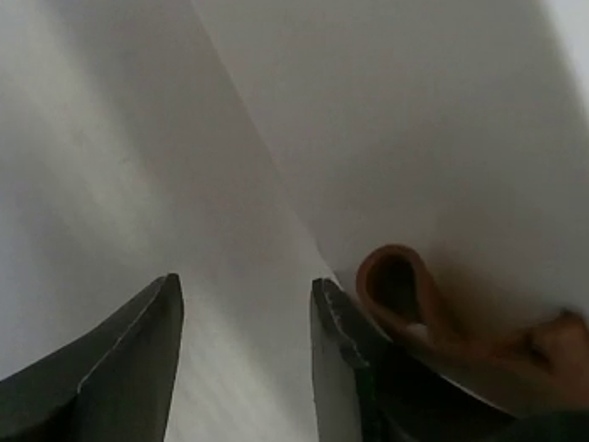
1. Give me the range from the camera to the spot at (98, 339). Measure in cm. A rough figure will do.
Approx. 10 cm
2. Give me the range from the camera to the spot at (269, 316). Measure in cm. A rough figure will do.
Approx. 21 cm
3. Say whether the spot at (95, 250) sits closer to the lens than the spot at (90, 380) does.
No
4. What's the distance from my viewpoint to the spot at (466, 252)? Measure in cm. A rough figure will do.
Approx. 10 cm
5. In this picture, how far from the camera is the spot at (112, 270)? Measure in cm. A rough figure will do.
Approx. 19 cm
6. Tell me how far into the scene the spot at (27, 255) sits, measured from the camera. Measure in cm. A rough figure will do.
Approx. 18 cm
